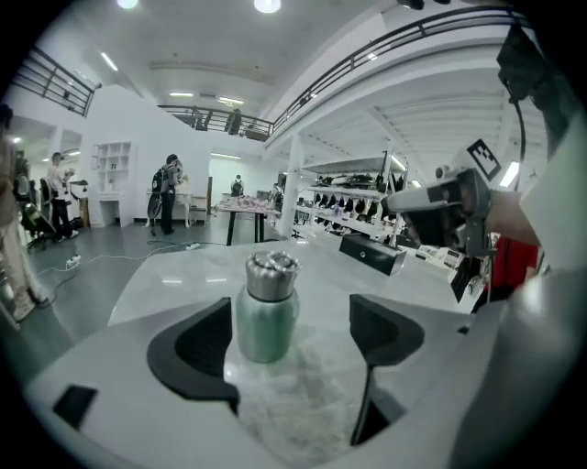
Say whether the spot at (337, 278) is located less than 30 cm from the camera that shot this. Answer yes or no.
No
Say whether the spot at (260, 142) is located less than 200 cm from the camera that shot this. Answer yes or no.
No
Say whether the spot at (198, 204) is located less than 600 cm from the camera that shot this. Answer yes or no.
Yes
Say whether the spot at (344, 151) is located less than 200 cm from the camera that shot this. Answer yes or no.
No
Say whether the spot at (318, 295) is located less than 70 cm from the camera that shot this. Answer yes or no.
Yes
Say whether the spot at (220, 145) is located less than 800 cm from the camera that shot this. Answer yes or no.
Yes
